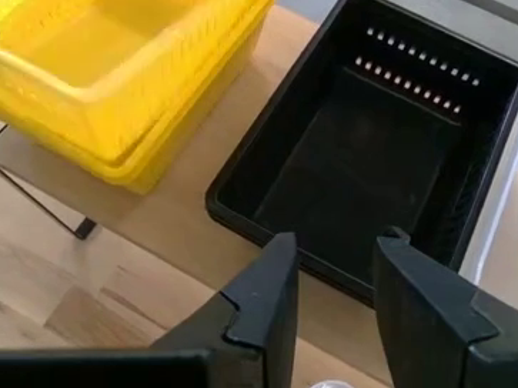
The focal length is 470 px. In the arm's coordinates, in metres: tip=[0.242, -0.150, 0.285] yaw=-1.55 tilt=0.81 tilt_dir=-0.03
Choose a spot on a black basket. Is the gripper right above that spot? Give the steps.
Black basket: pixel (378, 149)
Going straight down, the gripper lands at: (284, 356)
Gap right in the image: about 0.050 m
Gap up in the image: about 0.107 m
Image right, in the arm's axes = (cos(yaw), sin(yaw)) = (cos(-1.55), sin(-1.55)) = (0.021, -1.000)
Image up, in the arm's axes = (-sin(yaw), cos(yaw)) = (1.000, 0.021)
Move = gap right * image right + gap up * image up = 0.050 * (0.021, -1.000) + 0.107 * (1.000, 0.021) = (0.108, -0.048) m
Goal = tip + move = (0.242, -0.150) + (0.108, -0.048) = (0.350, -0.198) m
Distance to move = sqrt(0.108^2 + (-0.048)^2) = 0.118 m
Lined up (within 0.02 m)? 0.118 >= 0.02, so no
